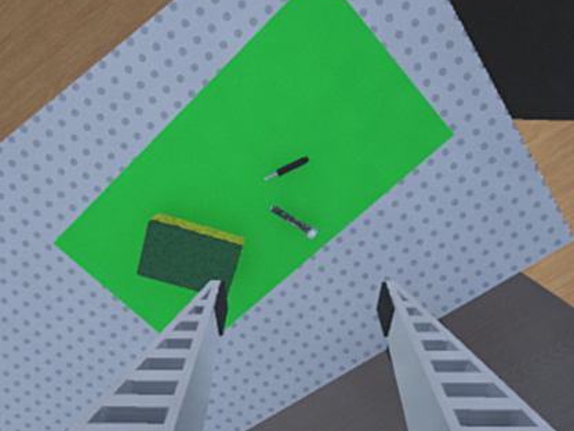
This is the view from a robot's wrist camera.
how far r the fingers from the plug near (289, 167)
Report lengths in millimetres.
244
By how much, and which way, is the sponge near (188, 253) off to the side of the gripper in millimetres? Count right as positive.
-125
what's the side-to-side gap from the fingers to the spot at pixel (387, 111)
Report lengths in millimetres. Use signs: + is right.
+107
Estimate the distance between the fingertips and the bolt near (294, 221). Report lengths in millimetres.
247
